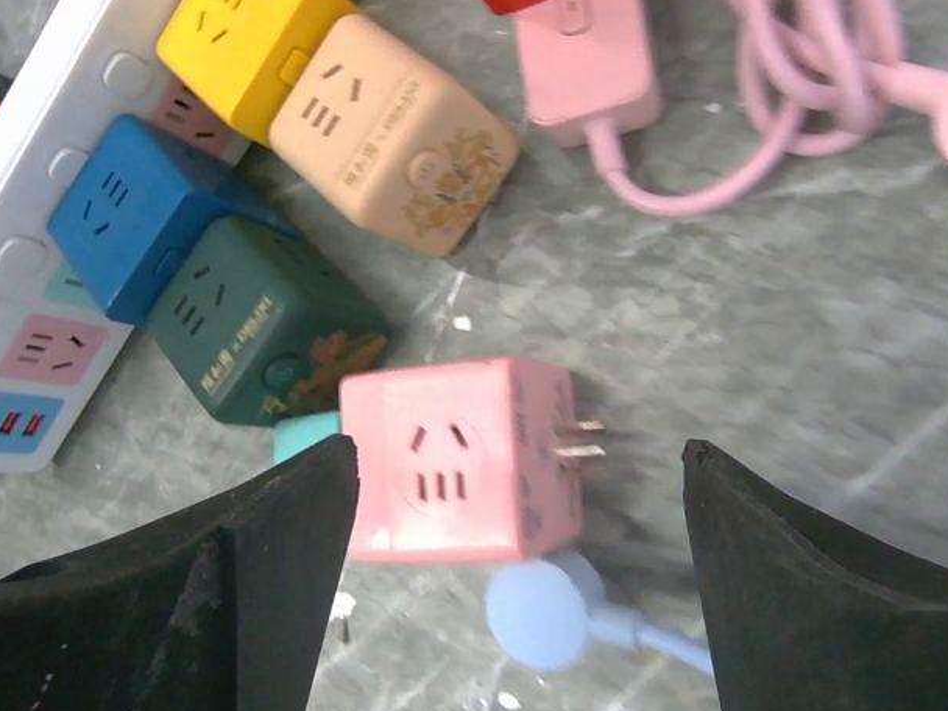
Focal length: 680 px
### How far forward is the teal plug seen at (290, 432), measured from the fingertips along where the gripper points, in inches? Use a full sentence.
The gripper's remaining advance to be level with the teal plug seen at (290, 432) is 2.2 inches.

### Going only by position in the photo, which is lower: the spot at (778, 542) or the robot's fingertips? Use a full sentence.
In the photo, the spot at (778, 542) appears lower than the robot's fingertips.

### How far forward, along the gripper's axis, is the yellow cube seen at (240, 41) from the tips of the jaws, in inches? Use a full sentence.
The approach depth from the fingertips to the yellow cube seen at (240, 41) is about 6.0 inches.

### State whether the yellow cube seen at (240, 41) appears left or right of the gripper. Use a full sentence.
To line up with the yellow cube seen at (240, 41), the gripper must shift left.

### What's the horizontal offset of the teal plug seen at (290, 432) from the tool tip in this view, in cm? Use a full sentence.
Lining my fingers up with the teal plug seen at (290, 432) takes a sideways move of 8.6 centimetres left.

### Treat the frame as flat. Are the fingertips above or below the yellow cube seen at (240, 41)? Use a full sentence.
The fingertips appear below the yellow cube seen at (240, 41) in the frame.

